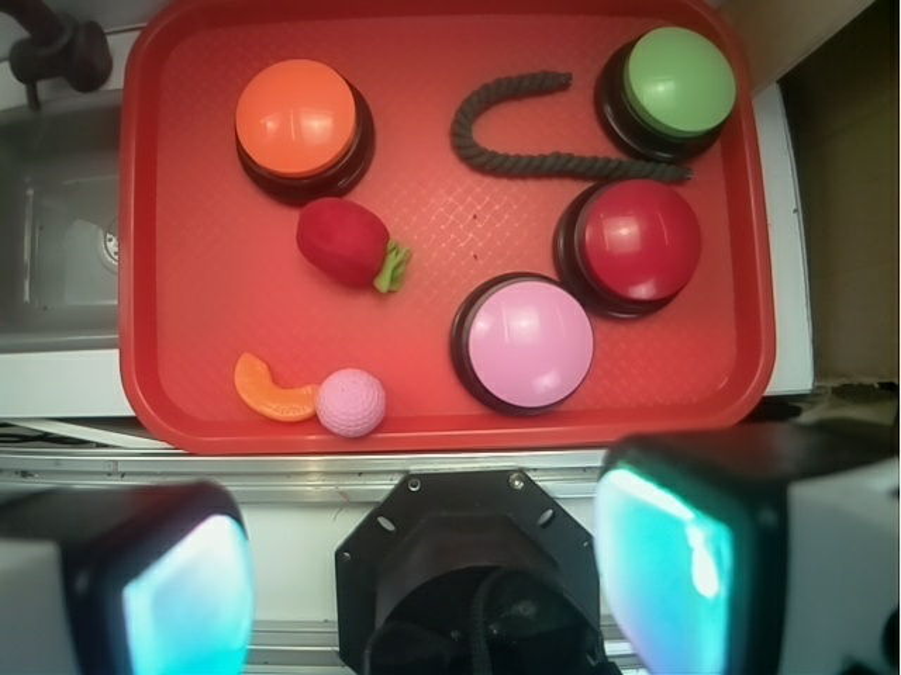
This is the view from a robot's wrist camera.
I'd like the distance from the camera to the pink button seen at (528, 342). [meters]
0.258 m
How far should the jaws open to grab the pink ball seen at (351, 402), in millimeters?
41 mm
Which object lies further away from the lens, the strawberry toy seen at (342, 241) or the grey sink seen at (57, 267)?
the grey sink
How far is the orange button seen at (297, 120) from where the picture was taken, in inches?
10.3 in
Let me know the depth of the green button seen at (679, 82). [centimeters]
26.6 cm
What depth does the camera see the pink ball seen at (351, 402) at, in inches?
10.6 in
